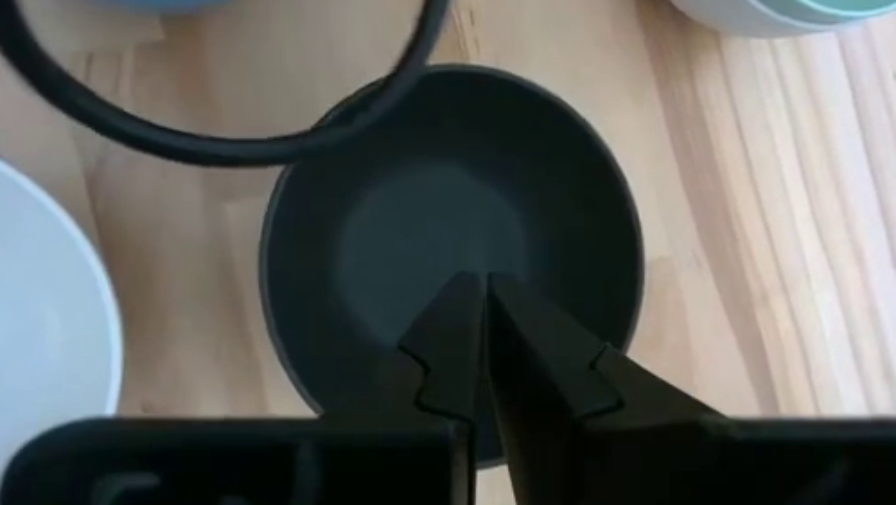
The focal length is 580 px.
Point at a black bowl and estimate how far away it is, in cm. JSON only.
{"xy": [478, 187], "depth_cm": 27.4}
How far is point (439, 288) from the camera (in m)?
0.269
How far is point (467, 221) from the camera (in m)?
0.274
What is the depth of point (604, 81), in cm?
32.6
